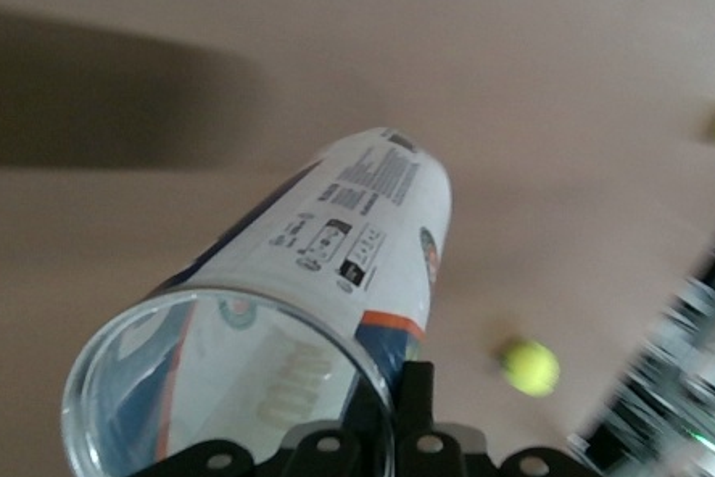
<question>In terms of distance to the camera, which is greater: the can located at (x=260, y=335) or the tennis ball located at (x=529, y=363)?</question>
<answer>The tennis ball.</answer>
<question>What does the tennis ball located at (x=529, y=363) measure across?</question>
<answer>2.9 in.</answer>
